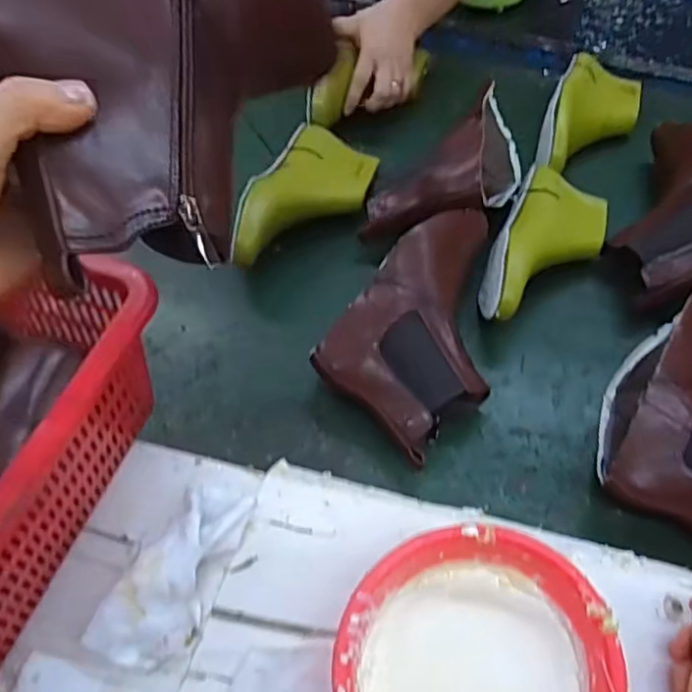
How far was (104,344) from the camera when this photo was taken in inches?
17.51

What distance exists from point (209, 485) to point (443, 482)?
0.689 ft

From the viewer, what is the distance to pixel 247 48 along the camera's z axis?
1.248 ft

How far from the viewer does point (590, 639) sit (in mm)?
387

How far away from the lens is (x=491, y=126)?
852mm

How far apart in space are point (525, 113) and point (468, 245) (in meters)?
0.324

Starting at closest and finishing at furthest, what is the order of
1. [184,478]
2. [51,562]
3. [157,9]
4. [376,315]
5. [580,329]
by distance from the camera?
[157,9], [51,562], [184,478], [376,315], [580,329]

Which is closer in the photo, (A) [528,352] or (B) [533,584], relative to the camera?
(B) [533,584]

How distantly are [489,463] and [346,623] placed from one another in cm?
23.7

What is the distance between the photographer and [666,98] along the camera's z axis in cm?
92.4

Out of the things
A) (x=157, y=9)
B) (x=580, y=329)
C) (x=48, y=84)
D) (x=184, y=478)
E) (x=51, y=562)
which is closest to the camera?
(x=48, y=84)

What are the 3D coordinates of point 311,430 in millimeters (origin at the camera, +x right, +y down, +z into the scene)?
(-31, 85, 595)

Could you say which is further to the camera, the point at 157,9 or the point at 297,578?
the point at 297,578

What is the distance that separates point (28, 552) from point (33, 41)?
310mm

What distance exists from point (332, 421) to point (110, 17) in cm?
36.2

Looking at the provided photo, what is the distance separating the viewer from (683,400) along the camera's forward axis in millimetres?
494

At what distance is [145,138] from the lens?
1.127 ft

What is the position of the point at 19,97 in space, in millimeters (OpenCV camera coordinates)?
(-135, -101, 298)

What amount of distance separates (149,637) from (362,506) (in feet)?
0.628

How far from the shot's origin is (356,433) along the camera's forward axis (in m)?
0.590

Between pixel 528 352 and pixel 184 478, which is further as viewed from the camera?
pixel 528 352

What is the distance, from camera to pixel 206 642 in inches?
17.91

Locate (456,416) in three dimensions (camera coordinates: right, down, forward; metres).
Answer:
(0.114, 0.074, 0.604)
